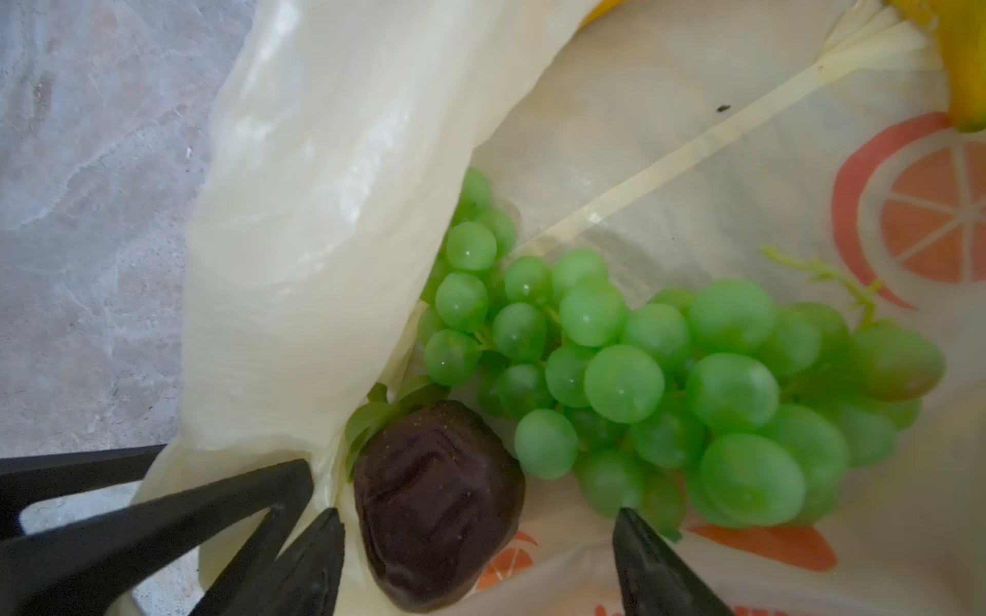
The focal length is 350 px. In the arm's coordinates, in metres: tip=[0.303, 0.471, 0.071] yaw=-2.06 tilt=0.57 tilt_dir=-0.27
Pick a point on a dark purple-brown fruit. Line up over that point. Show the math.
Dark purple-brown fruit: at (437, 507)
Where the gripper would land: (480, 522)
Gap right in the image ~ -0.013 m
Gap up in the image ~ 0.002 m
Image right, in the arm's axes = (cos(yaw), sin(yaw)) = (cos(-2.06), sin(-2.06)) = (-0.470, -0.883)
Image up, in the arm's axes = (-sin(yaw), cos(yaw)) = (0.883, -0.470)
Move = gap right * image right + gap up * image up = -0.013 * (-0.470, -0.883) + 0.002 * (0.883, -0.470) = (0.008, 0.011) m
Goal = tip + move = (0.303, 0.471) + (0.008, 0.011) = (0.311, 0.482) m
Length of the move = sqrt(0.008**2 + 0.011**2) = 0.014 m
Lined up to begin with (within 0.02 m)? 0.014 < 0.02, so yes
